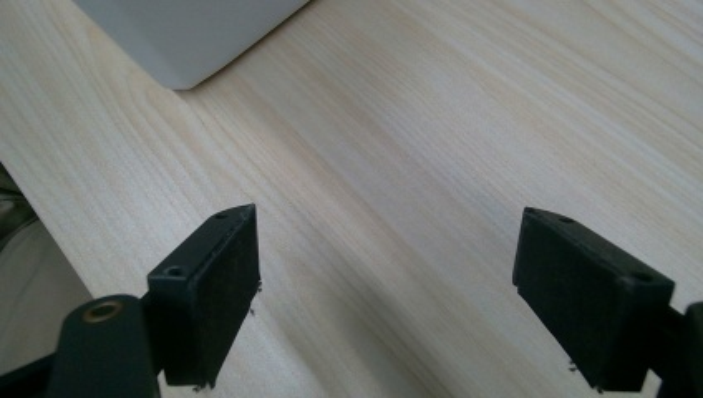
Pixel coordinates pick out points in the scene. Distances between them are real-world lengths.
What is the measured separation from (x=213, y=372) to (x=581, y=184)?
15.1 cm

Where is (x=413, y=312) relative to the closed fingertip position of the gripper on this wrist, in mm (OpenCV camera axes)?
(15, 37, 25)

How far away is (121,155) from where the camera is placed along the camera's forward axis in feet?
0.53

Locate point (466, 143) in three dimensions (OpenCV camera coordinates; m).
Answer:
(0.050, -0.024, 0.156)

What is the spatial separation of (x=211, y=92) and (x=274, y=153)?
4.5 centimetres

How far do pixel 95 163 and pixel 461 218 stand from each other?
0.16 m

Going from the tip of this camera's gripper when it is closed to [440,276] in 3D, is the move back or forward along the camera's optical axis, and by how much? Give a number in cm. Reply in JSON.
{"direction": "forward", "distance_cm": 2.9}

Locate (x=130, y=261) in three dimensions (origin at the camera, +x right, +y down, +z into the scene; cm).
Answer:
(-9.1, 2.6, 14.8)

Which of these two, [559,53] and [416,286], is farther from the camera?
[559,53]

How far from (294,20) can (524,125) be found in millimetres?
120

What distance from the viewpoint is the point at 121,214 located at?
154 millimetres

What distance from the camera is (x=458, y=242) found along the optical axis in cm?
14.4

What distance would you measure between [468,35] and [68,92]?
19.4cm

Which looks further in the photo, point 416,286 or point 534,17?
point 534,17

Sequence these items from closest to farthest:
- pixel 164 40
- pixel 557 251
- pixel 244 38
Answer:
pixel 557 251 → pixel 164 40 → pixel 244 38

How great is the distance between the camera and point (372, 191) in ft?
0.50

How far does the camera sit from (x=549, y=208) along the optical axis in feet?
0.48

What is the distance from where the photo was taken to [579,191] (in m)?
0.15

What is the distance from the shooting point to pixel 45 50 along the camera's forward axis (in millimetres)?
180

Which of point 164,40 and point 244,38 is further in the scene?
point 244,38

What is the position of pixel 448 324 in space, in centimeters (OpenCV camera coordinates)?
(3.7, 4.7, 13.6)

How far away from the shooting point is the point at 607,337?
0.07 metres

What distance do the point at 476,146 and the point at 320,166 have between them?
6.8 centimetres

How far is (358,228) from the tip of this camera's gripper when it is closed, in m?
0.04

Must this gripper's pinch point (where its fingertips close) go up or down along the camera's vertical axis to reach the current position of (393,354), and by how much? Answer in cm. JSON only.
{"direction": "down", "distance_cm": 5.1}

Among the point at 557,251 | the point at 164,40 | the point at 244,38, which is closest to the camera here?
the point at 557,251

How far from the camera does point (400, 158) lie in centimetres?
15.5
